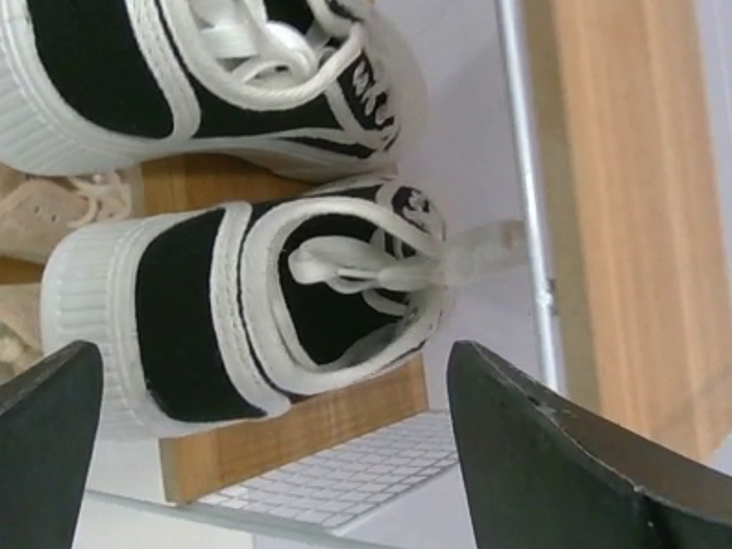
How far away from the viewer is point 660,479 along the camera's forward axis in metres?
0.08

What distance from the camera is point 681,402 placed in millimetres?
250

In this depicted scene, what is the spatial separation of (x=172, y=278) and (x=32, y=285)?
0.27 meters

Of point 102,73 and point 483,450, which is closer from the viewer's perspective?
point 483,450

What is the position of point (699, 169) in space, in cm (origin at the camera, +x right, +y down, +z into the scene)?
(13.9, -4.4, 31.6)

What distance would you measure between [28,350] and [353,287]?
243 mm

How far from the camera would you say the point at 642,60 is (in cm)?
25.4

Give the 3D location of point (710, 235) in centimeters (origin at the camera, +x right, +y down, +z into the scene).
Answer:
(14.3, -1.6, 31.7)

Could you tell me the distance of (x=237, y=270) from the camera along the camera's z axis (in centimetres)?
20.0

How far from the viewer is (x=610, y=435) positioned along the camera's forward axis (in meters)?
0.10

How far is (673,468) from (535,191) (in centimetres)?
11.0

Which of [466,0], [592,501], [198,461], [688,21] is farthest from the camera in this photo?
[466,0]

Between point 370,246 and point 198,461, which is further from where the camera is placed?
point 198,461

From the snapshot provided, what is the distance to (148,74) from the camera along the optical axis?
197mm

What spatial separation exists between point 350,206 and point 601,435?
0.494ft

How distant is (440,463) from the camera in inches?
12.09

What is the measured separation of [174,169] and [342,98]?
7.8 cm

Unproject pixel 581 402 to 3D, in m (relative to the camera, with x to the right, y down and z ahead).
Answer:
(0.054, 0.032, 0.189)

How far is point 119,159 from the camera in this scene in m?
0.23

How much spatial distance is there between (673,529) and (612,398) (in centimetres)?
13.1

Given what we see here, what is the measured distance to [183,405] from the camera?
0.700ft

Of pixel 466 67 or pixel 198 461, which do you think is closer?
pixel 198 461

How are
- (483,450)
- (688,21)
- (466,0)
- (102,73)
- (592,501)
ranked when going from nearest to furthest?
(592,501), (483,450), (102,73), (688,21), (466,0)
